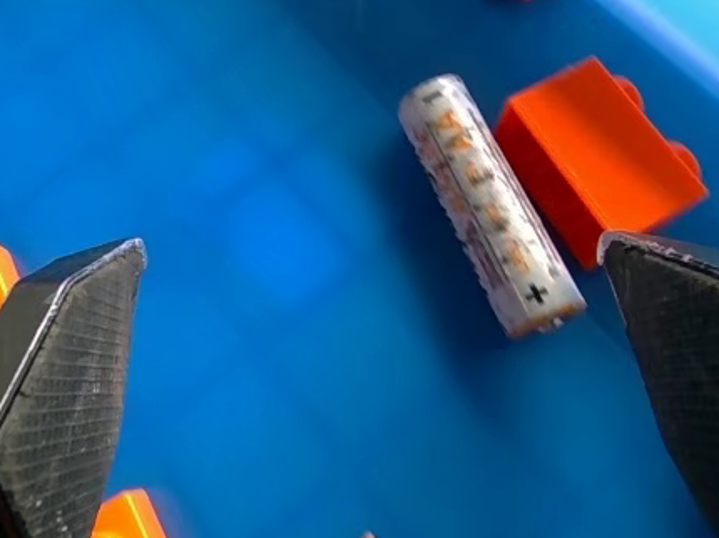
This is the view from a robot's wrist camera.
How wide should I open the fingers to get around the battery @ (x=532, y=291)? 0.013m
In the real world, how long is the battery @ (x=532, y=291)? 0.050m
